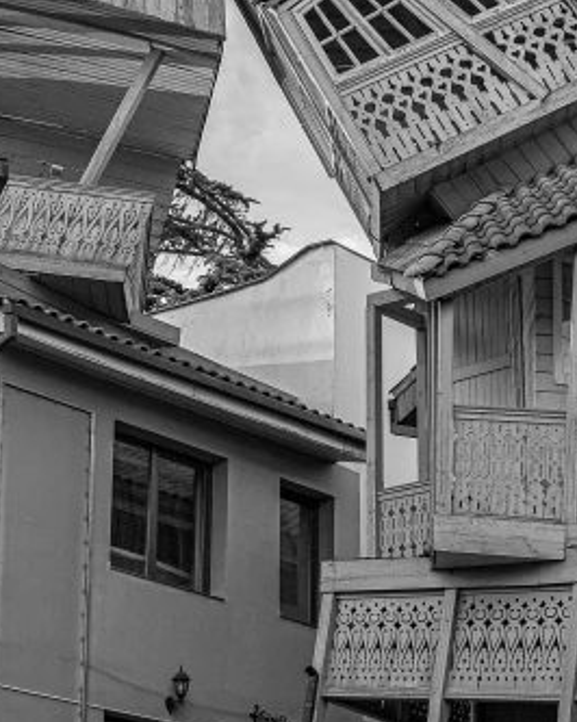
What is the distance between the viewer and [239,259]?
3757 centimetres

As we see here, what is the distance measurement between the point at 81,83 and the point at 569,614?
9.99 metres

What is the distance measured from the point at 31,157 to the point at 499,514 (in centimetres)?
994

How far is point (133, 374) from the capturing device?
65.8 feet

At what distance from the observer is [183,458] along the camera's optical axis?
2143 centimetres

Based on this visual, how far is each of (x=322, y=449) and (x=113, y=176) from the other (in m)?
4.59

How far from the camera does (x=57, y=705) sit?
61.6 feet

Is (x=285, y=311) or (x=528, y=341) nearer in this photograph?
(x=528, y=341)

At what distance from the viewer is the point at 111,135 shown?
2177cm

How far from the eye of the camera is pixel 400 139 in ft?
63.1

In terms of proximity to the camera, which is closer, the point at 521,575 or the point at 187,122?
the point at 521,575

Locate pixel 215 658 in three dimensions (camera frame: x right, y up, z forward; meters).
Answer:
(-0.72, -2.93, 20.82)

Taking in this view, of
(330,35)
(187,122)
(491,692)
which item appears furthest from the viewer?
(187,122)

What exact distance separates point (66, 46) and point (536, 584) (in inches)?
373

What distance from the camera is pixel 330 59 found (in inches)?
763

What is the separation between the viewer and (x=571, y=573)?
53.1 feet

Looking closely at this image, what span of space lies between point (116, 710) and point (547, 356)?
5128 mm

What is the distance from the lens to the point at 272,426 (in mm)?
21821

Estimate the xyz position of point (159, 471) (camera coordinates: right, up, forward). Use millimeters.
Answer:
(-1281, -1098, 21011)

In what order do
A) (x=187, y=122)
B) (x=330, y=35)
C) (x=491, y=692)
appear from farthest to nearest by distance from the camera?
(x=187, y=122) > (x=330, y=35) > (x=491, y=692)

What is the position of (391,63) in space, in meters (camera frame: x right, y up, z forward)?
(0.93, 2.68, 19.28)

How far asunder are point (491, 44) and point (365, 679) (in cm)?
619
